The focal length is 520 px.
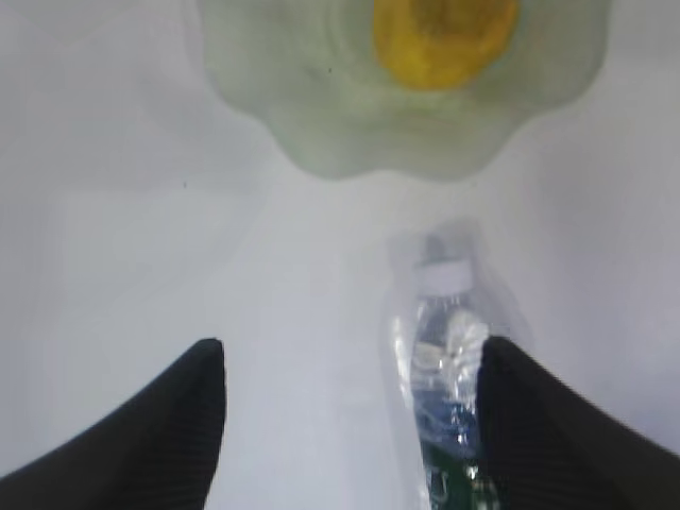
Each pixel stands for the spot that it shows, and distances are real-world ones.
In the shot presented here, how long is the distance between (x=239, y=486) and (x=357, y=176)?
0.720ft

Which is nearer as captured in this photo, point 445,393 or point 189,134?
point 445,393

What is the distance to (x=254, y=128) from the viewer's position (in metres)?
0.33

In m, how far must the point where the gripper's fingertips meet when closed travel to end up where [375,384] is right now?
0.22

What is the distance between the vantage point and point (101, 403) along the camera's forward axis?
1.189 ft

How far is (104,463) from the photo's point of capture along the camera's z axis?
0.07 m

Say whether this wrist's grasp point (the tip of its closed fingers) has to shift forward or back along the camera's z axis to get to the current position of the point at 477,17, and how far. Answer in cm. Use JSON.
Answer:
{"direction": "forward", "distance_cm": 12.5}

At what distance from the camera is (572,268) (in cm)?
30.6

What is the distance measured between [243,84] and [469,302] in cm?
19.0

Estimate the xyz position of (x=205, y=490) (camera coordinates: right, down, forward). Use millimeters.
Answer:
(-28, 52, 108)

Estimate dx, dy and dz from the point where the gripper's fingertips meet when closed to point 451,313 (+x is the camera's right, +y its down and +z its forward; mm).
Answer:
(57, 9, 157)

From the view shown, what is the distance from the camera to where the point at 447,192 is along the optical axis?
0.31m

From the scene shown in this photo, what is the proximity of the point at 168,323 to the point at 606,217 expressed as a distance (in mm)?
280

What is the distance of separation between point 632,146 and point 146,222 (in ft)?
0.98

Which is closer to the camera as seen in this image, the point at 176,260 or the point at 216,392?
the point at 216,392

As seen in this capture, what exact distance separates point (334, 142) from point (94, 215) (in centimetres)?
16.9

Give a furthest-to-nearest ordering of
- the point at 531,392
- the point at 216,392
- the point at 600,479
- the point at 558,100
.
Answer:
1. the point at 558,100
2. the point at 216,392
3. the point at 531,392
4. the point at 600,479

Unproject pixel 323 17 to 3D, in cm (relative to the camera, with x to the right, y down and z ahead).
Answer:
(-1.0, -13.3, 31.6)

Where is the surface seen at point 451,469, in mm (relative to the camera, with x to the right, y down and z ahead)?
(57, 119, 271)

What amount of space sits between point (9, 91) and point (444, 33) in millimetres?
292

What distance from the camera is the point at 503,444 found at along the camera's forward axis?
0.333ft

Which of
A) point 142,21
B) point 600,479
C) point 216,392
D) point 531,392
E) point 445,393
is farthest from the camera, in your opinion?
point 142,21

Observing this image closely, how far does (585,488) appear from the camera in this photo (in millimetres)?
69

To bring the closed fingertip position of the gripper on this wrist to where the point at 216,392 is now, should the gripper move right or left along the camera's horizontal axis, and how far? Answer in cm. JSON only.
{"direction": "left", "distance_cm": 2.9}

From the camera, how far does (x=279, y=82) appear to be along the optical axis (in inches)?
12.78

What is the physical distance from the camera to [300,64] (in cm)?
32.1

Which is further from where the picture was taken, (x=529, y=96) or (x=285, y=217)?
(x=285, y=217)
